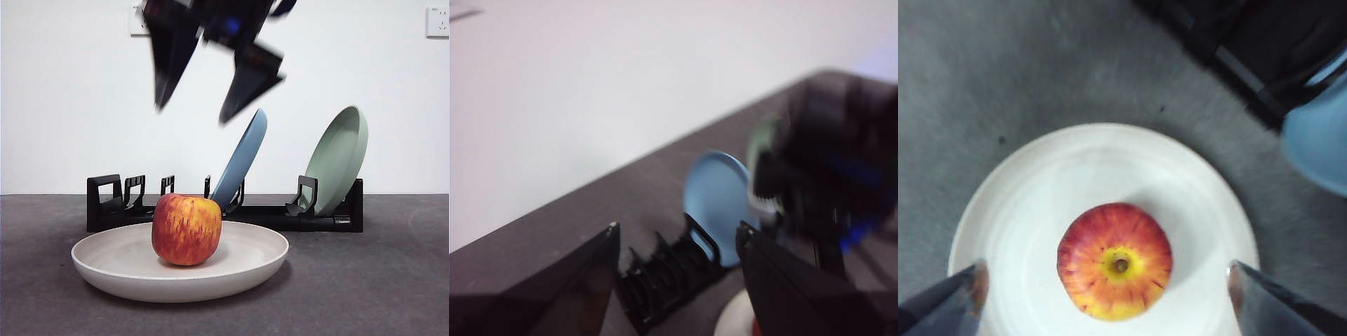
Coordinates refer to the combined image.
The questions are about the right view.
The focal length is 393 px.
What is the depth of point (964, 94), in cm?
30.0
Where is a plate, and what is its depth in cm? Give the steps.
Position in the image: (1025, 210)
Edges: (949, 264), (1257, 264)
Size in the image = 1257 − 949 = 308 px
True size ≈ 19.9 cm
Depth = focal length × true size ÷ size in the image = 393 × 19.9 ÷ 308 = 25.4 cm
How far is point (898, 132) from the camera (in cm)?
30.1
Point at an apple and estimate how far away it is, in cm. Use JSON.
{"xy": [1114, 261], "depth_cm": 21.4}
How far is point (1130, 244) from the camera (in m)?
0.214
